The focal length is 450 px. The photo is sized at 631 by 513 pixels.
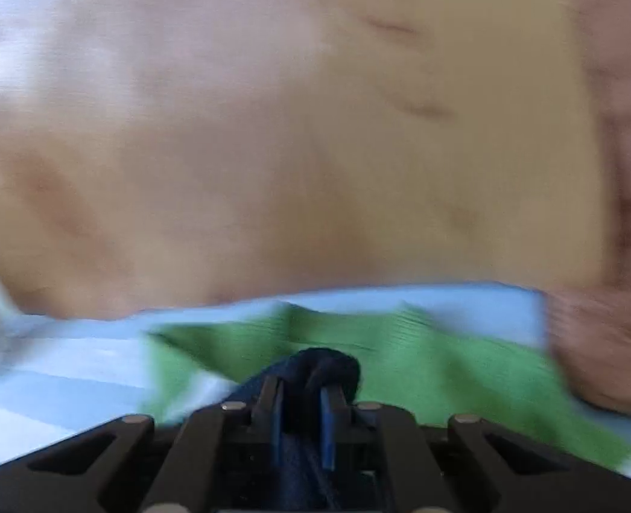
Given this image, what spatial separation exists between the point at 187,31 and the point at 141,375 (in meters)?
0.36

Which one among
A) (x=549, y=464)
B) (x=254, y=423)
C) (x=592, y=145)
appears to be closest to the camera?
(x=549, y=464)

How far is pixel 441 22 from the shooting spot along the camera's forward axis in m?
0.23

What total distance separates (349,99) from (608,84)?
16.3 cm

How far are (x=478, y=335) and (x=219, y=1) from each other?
0.983ft

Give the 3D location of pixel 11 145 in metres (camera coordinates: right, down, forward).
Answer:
(-0.285, -0.110, 0.343)

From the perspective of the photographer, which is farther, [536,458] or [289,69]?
[289,69]

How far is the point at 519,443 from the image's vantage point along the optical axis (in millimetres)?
73

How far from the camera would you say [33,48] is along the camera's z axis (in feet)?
0.90

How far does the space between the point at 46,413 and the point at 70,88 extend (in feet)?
1.29

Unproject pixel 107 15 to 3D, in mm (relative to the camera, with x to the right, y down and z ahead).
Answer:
(-143, -171, 257)

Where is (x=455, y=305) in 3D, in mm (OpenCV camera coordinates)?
(115, 39, 353)

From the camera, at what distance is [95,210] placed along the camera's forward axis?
386mm

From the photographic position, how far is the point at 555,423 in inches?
8.71

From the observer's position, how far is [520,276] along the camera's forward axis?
0.31 metres

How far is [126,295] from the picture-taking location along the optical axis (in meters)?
0.46

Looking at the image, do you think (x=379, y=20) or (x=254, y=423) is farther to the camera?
(x=379, y=20)

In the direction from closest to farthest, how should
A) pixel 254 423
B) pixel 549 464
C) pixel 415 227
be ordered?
pixel 549 464 < pixel 254 423 < pixel 415 227

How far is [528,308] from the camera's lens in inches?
12.70

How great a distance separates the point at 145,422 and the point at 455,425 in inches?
2.45

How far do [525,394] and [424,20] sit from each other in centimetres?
23.0

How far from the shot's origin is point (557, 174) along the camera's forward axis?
25.6 centimetres
